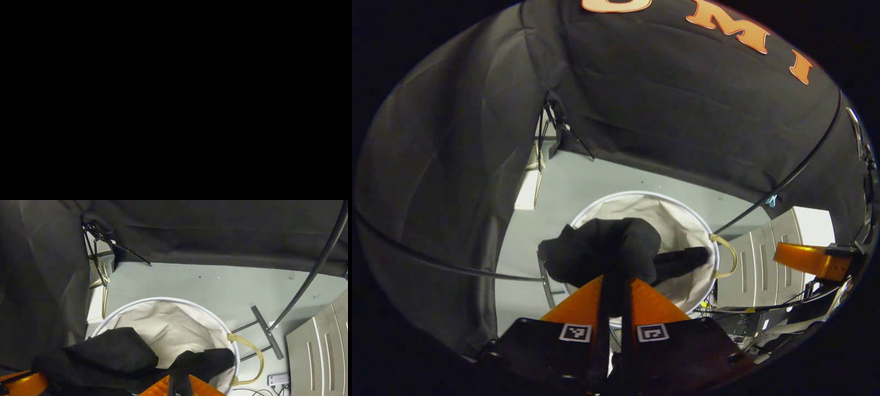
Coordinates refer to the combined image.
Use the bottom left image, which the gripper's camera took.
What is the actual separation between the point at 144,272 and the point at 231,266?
23.68 inches

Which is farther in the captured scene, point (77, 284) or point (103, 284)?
point (103, 284)

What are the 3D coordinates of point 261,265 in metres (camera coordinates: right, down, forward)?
(0.563, -0.232, 1.012)

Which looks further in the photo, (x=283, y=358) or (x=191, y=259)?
(x=191, y=259)

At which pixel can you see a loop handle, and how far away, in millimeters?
(251,360), 808 millimeters

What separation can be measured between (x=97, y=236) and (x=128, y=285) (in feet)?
1.431

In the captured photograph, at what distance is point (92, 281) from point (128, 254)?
33.8 centimetres

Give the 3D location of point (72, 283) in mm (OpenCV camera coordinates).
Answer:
(-636, -102, 968)

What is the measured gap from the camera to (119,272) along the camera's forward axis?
1275mm

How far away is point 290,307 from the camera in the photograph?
21.03 inches

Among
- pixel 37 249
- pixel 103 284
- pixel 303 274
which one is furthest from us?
pixel 103 284

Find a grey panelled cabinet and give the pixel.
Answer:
(330, 365)

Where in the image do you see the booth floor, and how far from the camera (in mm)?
(205, 284), 1075 mm

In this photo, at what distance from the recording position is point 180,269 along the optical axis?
1165 millimetres

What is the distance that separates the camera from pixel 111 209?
818mm

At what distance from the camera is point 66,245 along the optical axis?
33.39 inches

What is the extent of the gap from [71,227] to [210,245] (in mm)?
835

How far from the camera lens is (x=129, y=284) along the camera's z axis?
119.8cm

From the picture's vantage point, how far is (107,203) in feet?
2.543

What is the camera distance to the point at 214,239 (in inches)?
36.31
